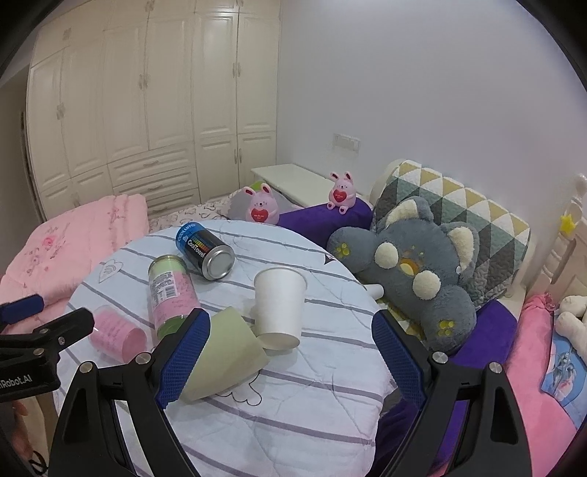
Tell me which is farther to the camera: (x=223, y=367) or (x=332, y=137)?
(x=332, y=137)

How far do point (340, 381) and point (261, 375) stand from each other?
9.1 cm

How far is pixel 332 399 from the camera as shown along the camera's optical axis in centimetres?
20.6

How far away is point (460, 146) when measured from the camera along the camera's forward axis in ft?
2.214

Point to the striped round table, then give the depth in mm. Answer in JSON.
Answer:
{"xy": [294, 404], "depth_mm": 202}

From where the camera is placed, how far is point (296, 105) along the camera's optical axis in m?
1.562

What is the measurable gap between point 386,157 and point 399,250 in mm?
625

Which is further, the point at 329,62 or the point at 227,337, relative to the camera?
the point at 329,62

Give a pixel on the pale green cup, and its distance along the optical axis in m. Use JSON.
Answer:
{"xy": [224, 356], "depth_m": 0.189}

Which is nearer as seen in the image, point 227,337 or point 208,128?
point 227,337

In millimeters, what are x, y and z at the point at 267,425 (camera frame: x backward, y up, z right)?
(-180, -178, -23)

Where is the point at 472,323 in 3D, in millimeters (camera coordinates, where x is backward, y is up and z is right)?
(-438, -195, 493)

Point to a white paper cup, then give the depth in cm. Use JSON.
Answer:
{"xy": [279, 306], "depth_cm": 24.8}

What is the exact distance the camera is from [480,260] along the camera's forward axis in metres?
0.551

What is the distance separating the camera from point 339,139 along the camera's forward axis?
131.7 centimetres

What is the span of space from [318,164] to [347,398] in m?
1.607

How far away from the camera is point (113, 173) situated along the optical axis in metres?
1.362

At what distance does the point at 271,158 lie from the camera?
2.083 metres

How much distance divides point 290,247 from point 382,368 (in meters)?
0.273

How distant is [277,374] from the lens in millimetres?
232
